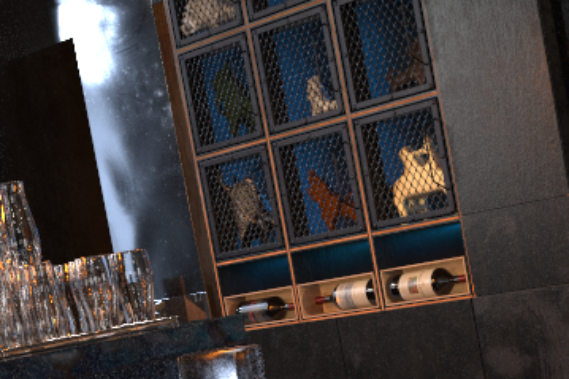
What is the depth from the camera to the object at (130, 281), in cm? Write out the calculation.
Edges: (128, 250), (139, 323)
Actual size across the view ≈ 19.3 cm
Apparent size = √((139 - 128)² + (323 - 250)²) = 74 px
Focal length ≈ 1410 px
Depth = focal length · actual size / apparent size = 1410 · 19.3 / 74 = 367.7 cm
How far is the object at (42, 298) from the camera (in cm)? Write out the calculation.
Edges: (37, 265), (51, 341)
Actual size across the view ≈ 19.3 cm
Apparent size = √((51 - 37)² + (341 - 265)²) = 77 px
Depth = focal length · actual size / apparent size = 1410 · 19.3 / 77 = 353.4 cm
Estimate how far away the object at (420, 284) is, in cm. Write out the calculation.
Edges: (384, 288), (467, 274)
Actual size across the view ≈ 30.2 cm
Apparent size = √((467 - 384)² + (288 - 274)²) = 84 px
Depth = focal length · actual size / apparent size = 1410 · 30.2 / 84 = 506.9 cm
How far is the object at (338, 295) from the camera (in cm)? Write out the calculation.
Edges: (300, 303), (376, 290)
Actual size across the view ≈ 29.4 cm
Apparent size = √((376 - 300)² + (303 - 290)²) = 77 px
Depth = focal length · actual size / apparent size = 1410 · 29.4 / 77 = 538.4 cm
